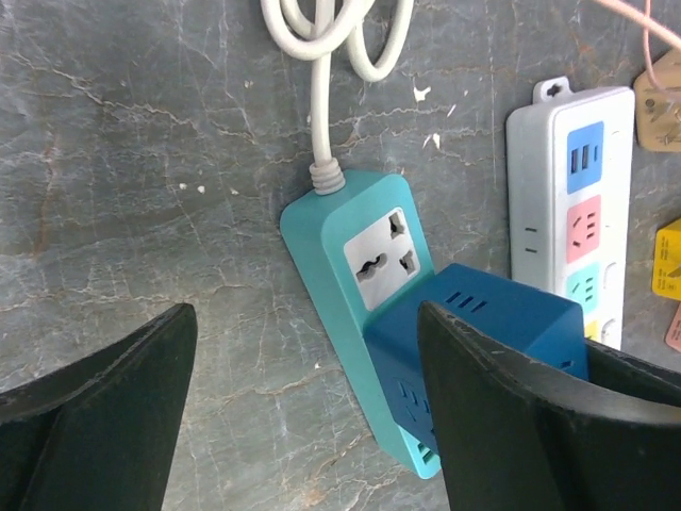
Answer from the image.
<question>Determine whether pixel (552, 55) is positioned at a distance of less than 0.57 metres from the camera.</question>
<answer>Yes.</answer>
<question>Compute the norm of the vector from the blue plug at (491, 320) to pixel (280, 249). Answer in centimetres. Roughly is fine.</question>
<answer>9 centimetres.</answer>
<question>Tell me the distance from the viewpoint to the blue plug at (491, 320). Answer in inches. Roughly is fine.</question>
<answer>7 inches.</answer>
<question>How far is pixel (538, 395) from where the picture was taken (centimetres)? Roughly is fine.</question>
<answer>8 centimetres.</answer>
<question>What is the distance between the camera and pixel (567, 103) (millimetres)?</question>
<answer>247 millimetres.</answer>
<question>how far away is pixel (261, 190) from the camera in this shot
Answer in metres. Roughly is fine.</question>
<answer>0.19 metres.</answer>
